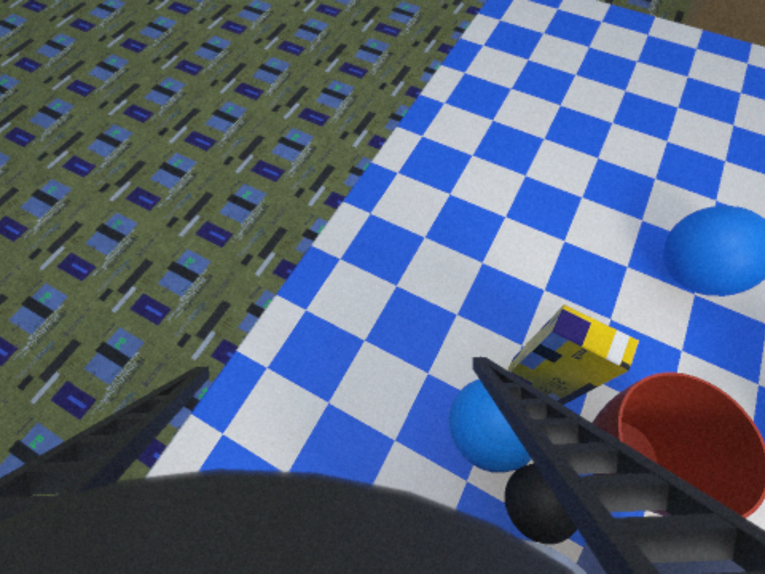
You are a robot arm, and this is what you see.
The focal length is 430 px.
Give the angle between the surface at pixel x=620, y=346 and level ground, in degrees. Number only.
0
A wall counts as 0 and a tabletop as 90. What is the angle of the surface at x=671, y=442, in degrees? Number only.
16
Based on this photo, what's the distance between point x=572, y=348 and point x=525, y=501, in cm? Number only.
9.1
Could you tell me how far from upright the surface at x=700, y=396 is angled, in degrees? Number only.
4
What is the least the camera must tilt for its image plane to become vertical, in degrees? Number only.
63
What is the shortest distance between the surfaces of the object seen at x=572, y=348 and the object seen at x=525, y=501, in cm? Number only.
4.3
